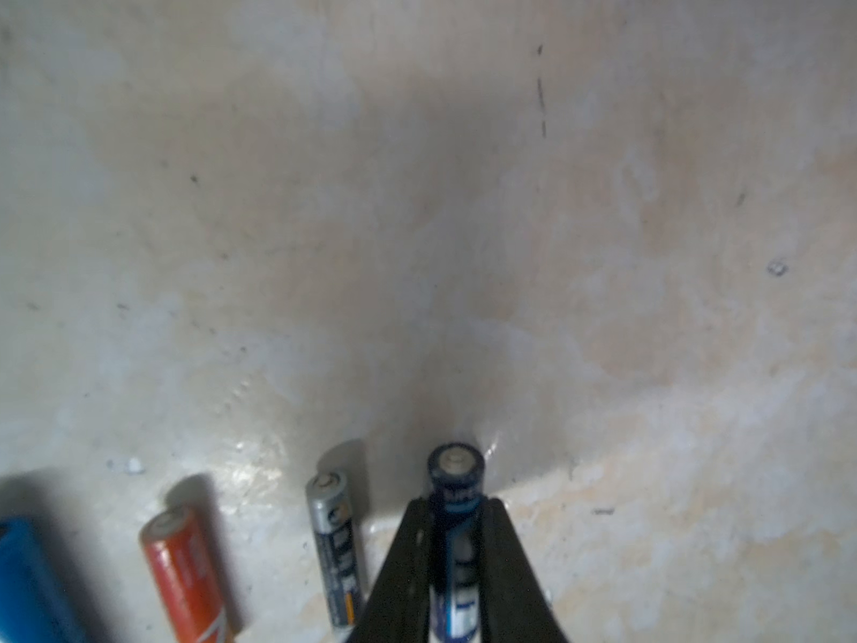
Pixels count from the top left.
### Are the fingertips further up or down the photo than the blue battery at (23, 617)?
up

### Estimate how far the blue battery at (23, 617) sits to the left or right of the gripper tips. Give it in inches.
3.3 to the left

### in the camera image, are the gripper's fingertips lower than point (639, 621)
no

